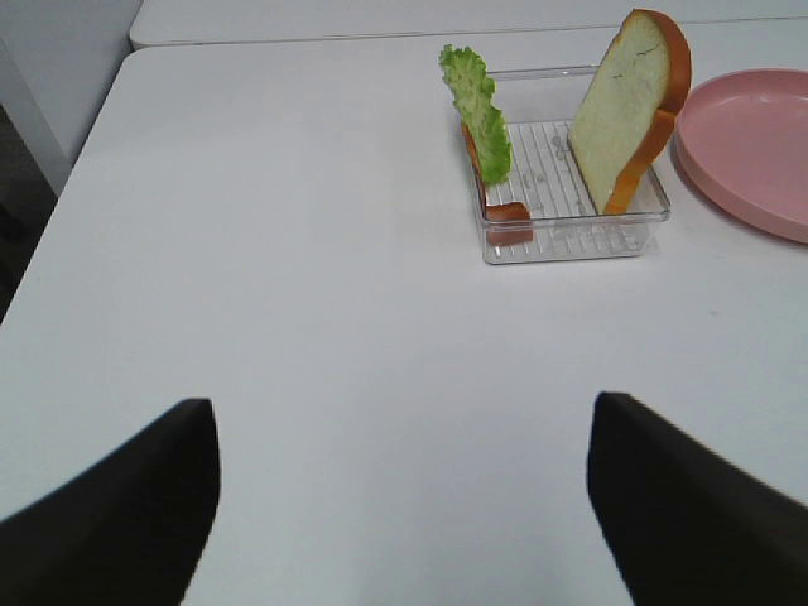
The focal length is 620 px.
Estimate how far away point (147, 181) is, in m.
0.541
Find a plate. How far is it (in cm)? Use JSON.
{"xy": [741, 125], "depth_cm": 56.5}
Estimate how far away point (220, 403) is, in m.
0.399
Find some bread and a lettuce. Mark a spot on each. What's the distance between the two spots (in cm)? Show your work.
Bread: pixel (621, 129), depth ≈ 46.7 cm
Lettuce: pixel (467, 78), depth ≈ 50.4 cm
Difference in the image plane ≈ 12.1 cm
Depth difference = 50.4 − 46.7 = 3.7 cm
Straight-line distance = √(difference in the image plane² + depth difference²) = √(12.1² + 3.7²) = 12.7 cm
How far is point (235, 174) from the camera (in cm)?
54.3
